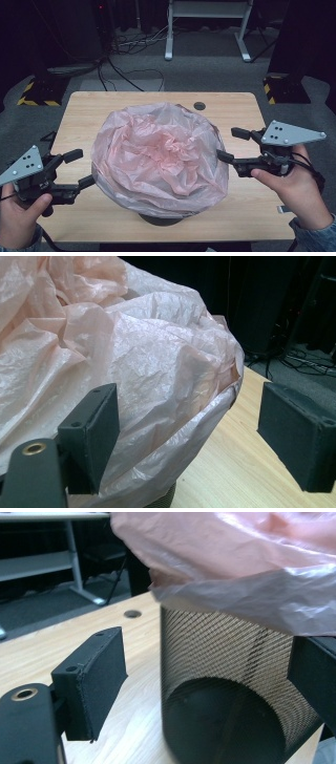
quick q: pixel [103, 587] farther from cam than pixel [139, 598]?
yep

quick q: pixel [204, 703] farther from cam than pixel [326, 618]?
yep

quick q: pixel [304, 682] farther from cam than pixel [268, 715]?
nope

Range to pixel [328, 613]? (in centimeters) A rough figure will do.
8

